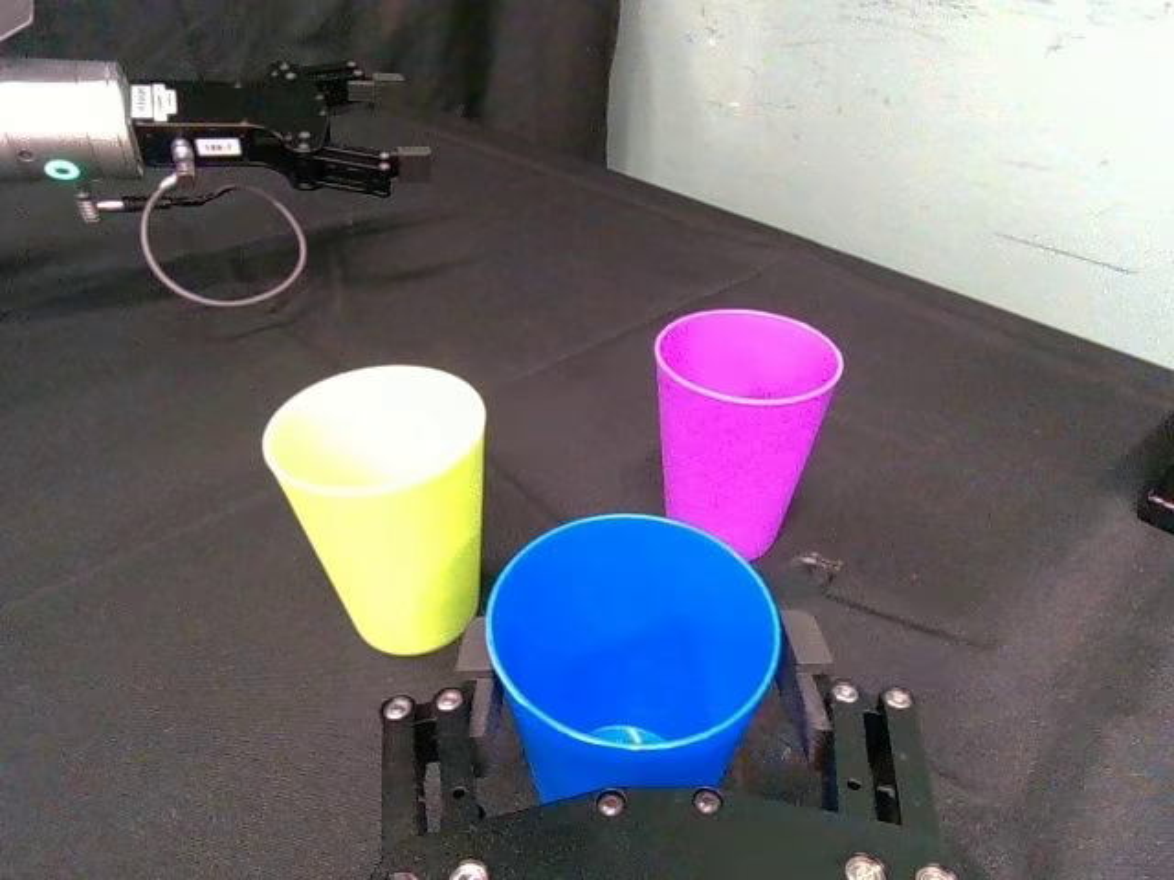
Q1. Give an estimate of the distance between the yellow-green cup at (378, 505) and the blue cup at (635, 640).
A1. 7.8 cm

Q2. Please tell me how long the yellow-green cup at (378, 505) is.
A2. 9.4 cm

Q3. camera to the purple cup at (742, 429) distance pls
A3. 22.8 cm

